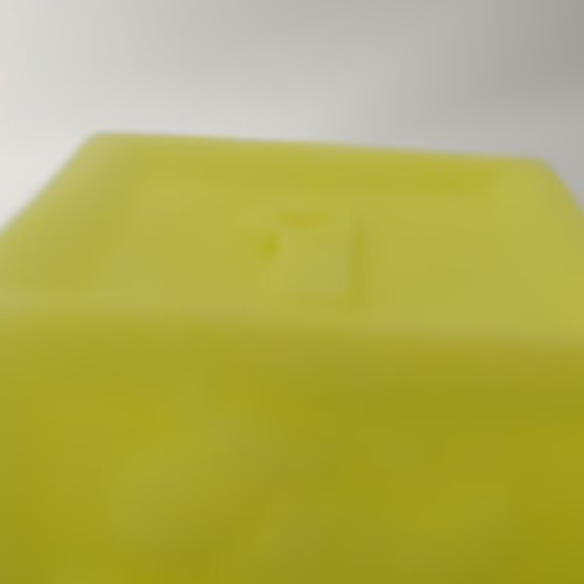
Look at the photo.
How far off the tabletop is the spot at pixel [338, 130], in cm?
0.0 centimeters.
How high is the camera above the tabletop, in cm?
23.1 centimeters.
